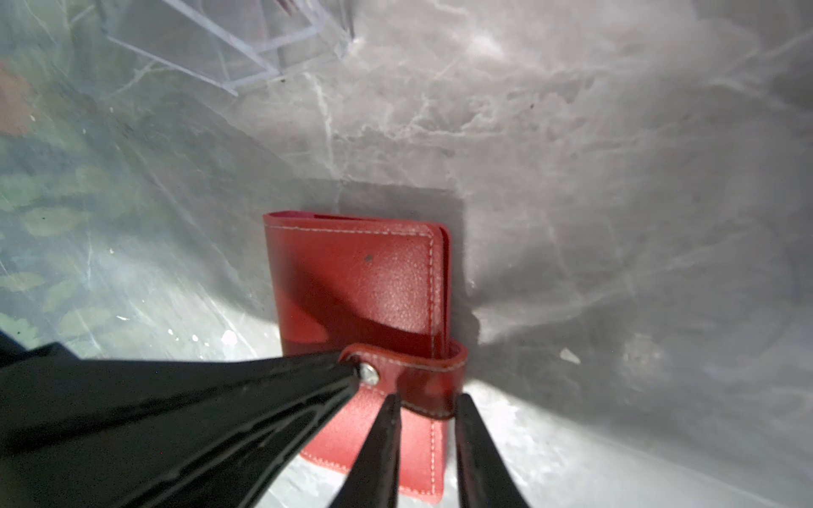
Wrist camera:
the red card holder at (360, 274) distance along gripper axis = 0.9 in
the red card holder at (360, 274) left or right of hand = Left
